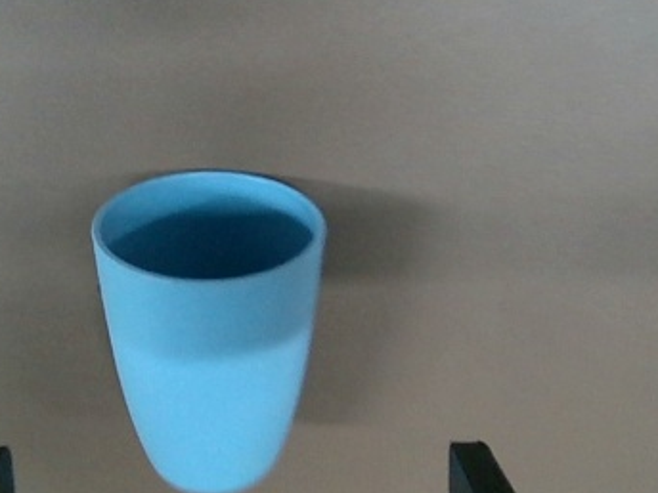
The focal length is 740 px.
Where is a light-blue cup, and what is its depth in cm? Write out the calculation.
Position in the image: (207, 255)
Edges: (172, 485), (217, 171)
Size in the image = sqrt((217 - 172)**2 + (485 - 171)**2) = 317 px
Physical size ~ 12.2 cm
Depth = focal length * physical size / size in the image = 740 * 12.2 / 317 = 28.5 cm
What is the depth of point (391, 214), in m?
0.278
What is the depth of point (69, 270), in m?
0.305
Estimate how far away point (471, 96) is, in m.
0.256
